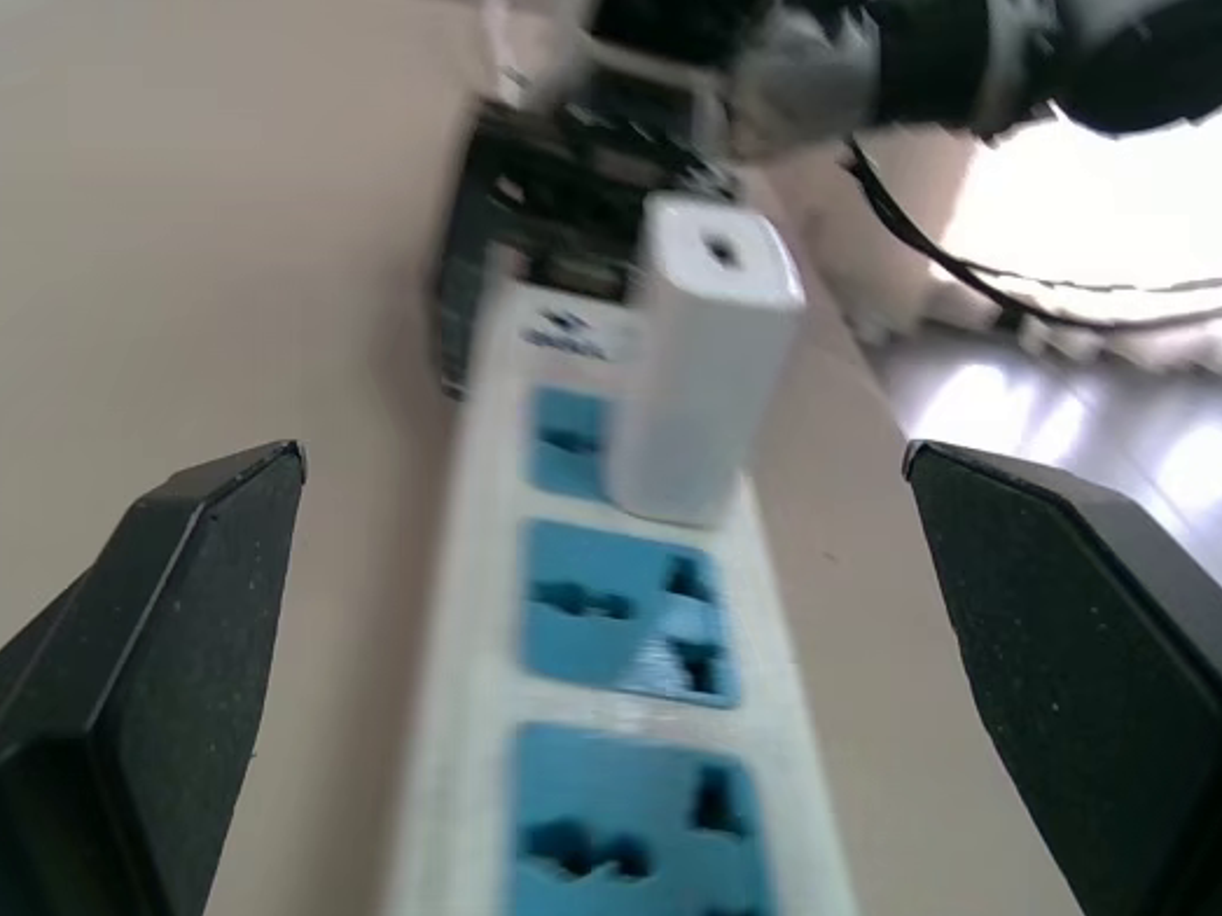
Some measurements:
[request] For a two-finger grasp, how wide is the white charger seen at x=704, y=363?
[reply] 0.023 m
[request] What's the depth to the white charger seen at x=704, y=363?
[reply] 0.140 m
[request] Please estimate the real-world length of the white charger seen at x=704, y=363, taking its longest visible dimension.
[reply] 0.055 m
